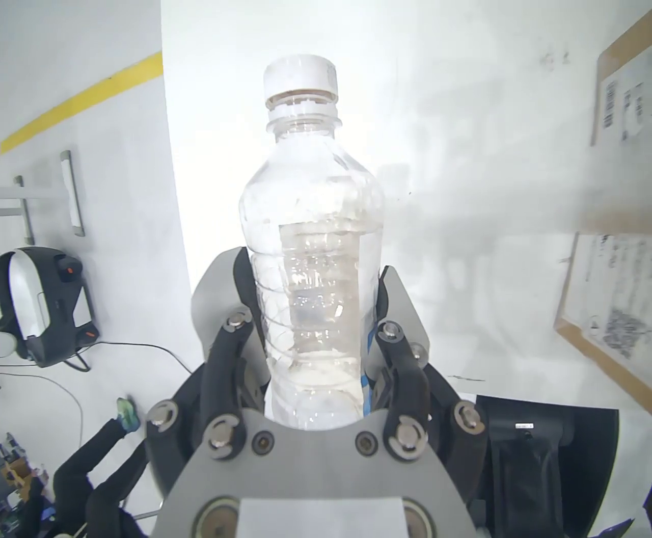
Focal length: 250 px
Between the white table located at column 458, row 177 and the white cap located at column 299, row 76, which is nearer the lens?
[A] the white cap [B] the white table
A
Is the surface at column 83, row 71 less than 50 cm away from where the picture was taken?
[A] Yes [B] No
B
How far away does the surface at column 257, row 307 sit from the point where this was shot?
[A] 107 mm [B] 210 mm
A
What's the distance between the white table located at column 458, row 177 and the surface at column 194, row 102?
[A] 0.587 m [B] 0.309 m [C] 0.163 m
B
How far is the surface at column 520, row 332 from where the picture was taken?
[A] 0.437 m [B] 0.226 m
B
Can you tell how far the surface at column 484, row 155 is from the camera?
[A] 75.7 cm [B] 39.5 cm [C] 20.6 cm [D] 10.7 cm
C
